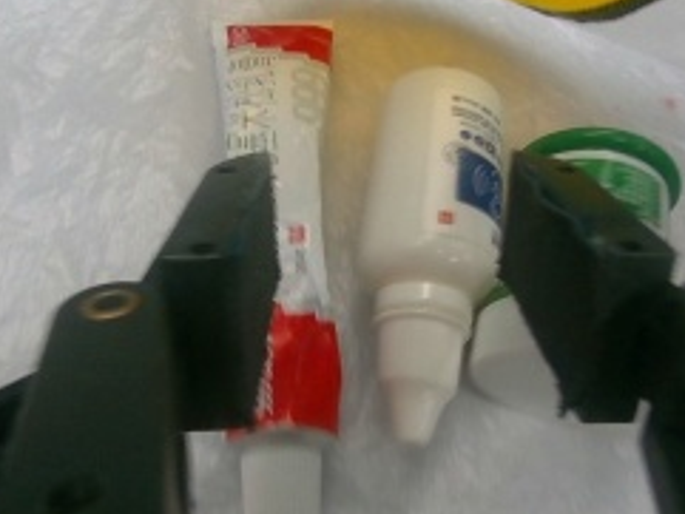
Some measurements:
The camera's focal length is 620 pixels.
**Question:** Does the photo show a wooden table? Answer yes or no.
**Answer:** No

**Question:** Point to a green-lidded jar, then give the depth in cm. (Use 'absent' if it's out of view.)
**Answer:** (623,166), 11.7 cm

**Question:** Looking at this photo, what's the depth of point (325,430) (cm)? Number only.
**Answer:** 11.5

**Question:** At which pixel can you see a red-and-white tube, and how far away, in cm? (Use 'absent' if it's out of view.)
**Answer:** (288,117), 14.6 cm

